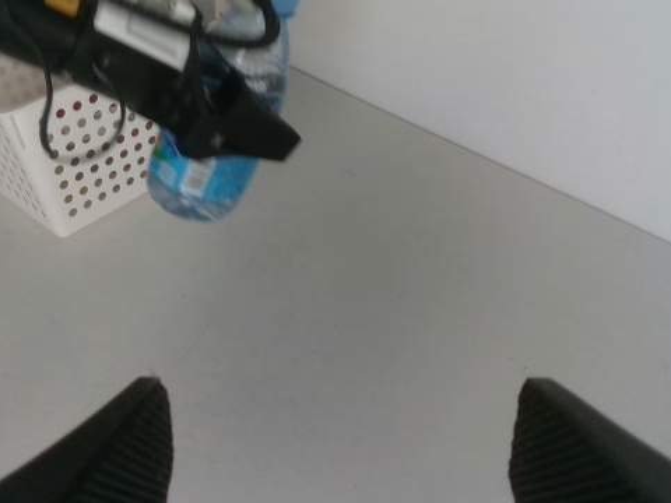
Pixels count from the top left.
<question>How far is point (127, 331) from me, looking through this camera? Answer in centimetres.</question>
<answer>Estimated at 50.2 centimetres.</answer>
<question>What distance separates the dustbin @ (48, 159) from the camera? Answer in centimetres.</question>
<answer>Close to 51.2 centimetres.</answer>
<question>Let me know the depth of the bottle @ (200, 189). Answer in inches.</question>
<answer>I'd say 15.0 inches.</answer>
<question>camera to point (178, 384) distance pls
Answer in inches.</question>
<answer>Point (178, 384) sits about 18.3 inches away.</answer>
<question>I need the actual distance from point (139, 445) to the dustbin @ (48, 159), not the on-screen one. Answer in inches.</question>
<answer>Somewhere around 18.6 inches.</answer>
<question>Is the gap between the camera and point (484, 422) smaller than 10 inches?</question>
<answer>Nope.</answer>
